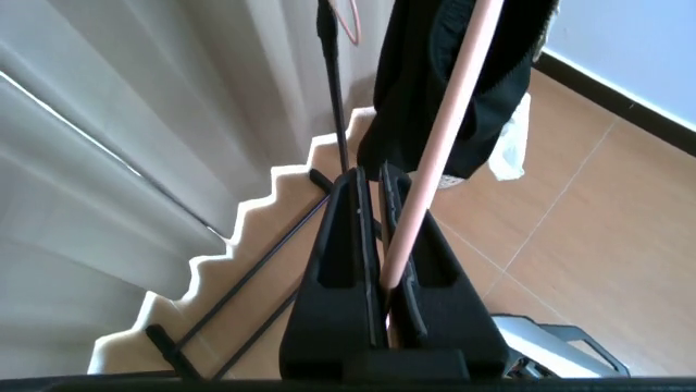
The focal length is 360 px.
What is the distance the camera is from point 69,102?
572mm

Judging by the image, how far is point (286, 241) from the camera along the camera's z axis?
1.29 m

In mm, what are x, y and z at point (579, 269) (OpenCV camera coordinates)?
(796, 252, 1191)

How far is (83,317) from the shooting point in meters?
0.96

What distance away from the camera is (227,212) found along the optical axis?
47.67 inches

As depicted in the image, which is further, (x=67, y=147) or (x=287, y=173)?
(x=287, y=173)

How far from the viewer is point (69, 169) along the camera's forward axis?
2.182ft

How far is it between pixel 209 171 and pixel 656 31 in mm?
1497

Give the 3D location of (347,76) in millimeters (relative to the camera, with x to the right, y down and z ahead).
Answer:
(15, -422, 1273)

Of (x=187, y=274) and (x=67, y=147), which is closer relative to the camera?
(x=67, y=147)

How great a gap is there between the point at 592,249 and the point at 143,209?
139.6 centimetres

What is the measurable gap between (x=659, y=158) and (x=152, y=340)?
193.6 cm

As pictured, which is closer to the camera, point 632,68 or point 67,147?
point 67,147

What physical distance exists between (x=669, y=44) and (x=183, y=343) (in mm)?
1874

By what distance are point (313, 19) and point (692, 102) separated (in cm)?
133.5

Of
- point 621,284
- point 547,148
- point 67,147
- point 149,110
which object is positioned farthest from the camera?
point 547,148

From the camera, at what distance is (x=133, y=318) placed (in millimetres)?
1157

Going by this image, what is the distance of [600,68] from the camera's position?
53.99 inches

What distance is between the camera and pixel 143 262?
0.98m

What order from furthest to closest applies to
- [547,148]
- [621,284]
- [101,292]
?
[547,148] > [621,284] > [101,292]

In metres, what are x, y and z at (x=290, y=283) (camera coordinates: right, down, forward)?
(-0.180, 0.304, 1.228)

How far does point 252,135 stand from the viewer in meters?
1.08

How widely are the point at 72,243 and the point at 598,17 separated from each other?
1726mm
